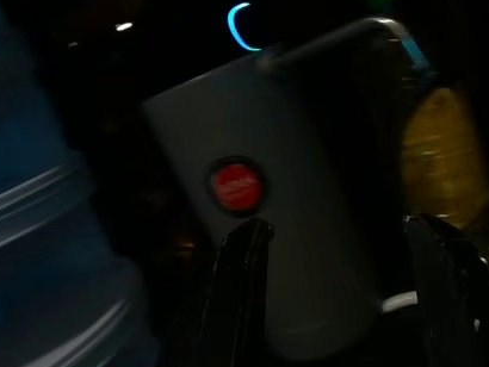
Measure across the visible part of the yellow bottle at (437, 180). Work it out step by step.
Physical size: about 7.1 cm
Endpoints: (405, 190), (484, 168)
Size in pixels = sqrt((484 - 405)^2 + (190 - 168)^2) = 82 px
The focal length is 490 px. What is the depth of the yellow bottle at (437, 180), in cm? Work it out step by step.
Distance = focal length * physical size / size in pixels = 490 * 7.1 / 82 = 42.4 cm
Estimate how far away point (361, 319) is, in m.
0.390
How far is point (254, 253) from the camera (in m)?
0.090
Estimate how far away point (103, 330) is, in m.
0.315
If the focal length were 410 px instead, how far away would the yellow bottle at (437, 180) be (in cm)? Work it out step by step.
Distance = focal length * physical size / size in pixels = 410 * 7.1 / 82 = 35.5 cm
